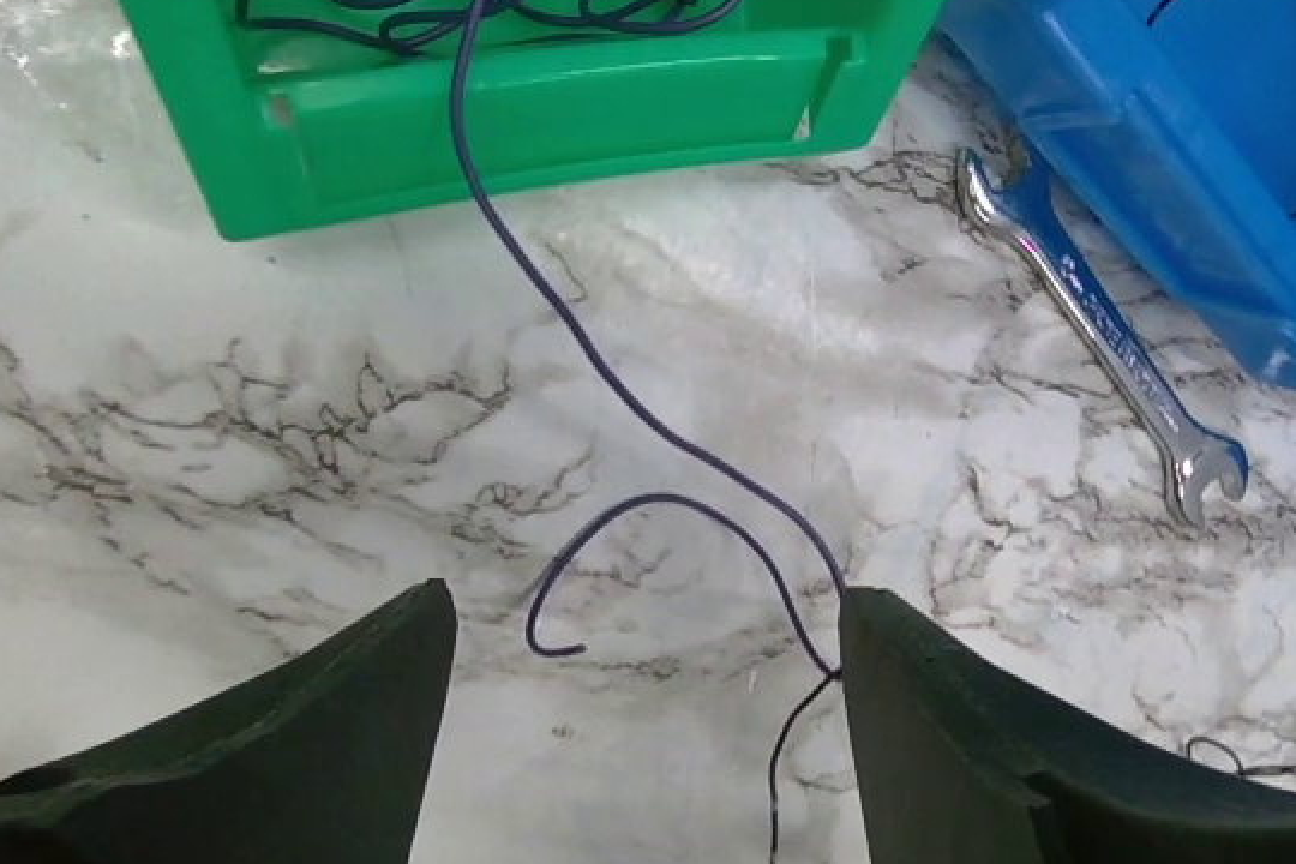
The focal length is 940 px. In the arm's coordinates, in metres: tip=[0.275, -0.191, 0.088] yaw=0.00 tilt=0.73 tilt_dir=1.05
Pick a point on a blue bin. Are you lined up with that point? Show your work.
Blue bin: at (1201, 123)
Where the gripper would land if it went straight down: (536, 503)
Gap right in the picture ≈ 0.123 m
Gap up in the picture ≈ 0.079 m
Picture right, in the arm's axes = (cos(yaw), sin(yaw)) = (cos(0.00), sin(0.00)) = (1.000, 0.000)
Picture up, in the arm's axes = (-sin(yaw), cos(yaw)) = (0.000, 1.000)
Move = gap right · picture right + gap up · picture up = 0.123 · (1.000, 0.000) + 0.079 · (0.000, 1.000) = (0.123, 0.079) m
Target = tip + move = (0.275, -0.191) + (0.123, 0.079) = (0.398, -0.112) m
Distance to move = √(0.123² + 0.079²) = 0.146 m
Lined up (within 0.02 m)? 0.146 ≥ 0.02, so no
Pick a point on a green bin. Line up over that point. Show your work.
Green bin: at (306, 128)
Where the gripper would land if it went straight down: (536, 503)
Gap right in the picture ≈ -0.043 m
Gap up in the picture ≈ 0.073 m
Picture right, in the arm's axes = (cos(yaw), sin(yaw)) = (cos(0.00), sin(0.00)) = (1.000, 0.000)
Picture up, in the arm's axes = (-sin(yaw), cos(yaw)) = (0.000, 1.000)
Move = gap right · picture right + gap up · picture up = -0.043 · (1.000, 0.000) + 0.073 · (0.000, 1.000) = (-0.043, 0.073) m
Target = tip + move = (0.275, -0.191) + (-0.043, 0.073) = (0.232, -0.118) m
Distance to move = √((-0.043)² + 0.073²) = 0.085 m
Lined up already (within 0.02 m)? 0.085 ≥ 0.02, so no
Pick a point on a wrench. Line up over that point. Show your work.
Wrench: at (1014, 212)
Where the gripper would land if it went straight down: (536, 503)
Gap right in the picture ≈ 0.122 m
Gap up in the picture ≈ 0.064 m
Picture right, in the arm's axes = (cos(yaw), sin(yaw)) = (cos(0.00), sin(0.00)) = (1.000, 0.000)
Picture up, in the arm's axes = (-sin(yaw), cos(yaw)) = (0.000, 1.000)
Move = gap right · picture right + gap up · picture up = 0.122 · (1.000, 0.000) + 0.064 · (0.000, 1.000) = (0.122, 0.064) m
Target = tip + move = (0.275, -0.191) + (0.122, 0.064) = (0.397, -0.127) m
Distance to move = √(0.122² + 0.064²) = 0.138 m
Lined up already (within 0.02 m)? 0.138 ≥ 0.02, so no
